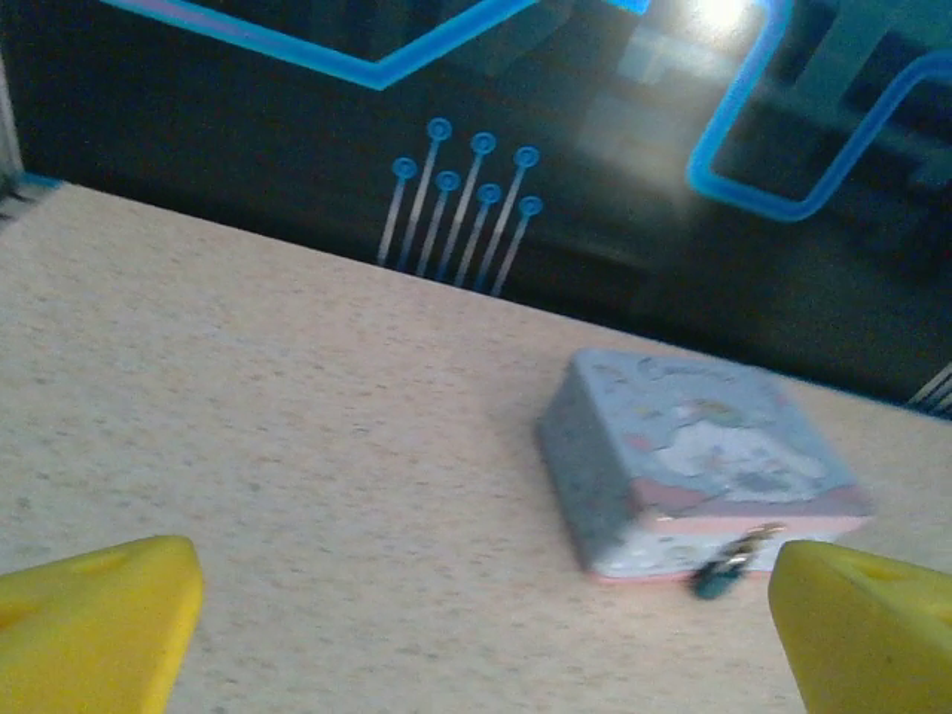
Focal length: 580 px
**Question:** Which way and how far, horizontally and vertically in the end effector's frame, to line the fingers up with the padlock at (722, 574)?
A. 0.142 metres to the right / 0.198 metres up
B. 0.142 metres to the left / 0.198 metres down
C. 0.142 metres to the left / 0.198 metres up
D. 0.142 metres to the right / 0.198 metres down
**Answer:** D. 0.142 metres to the right / 0.198 metres down

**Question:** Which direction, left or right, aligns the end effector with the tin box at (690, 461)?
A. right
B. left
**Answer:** A. right

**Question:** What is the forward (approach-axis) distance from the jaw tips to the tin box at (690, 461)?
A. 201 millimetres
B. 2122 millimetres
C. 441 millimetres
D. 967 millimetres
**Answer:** A. 201 millimetres

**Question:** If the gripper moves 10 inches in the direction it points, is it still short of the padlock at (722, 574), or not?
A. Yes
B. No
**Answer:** B. No

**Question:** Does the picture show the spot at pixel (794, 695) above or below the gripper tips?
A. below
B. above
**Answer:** A. below

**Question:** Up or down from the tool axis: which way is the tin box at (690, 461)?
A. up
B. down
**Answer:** B. down

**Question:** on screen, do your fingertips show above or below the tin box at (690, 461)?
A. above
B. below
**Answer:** B. below

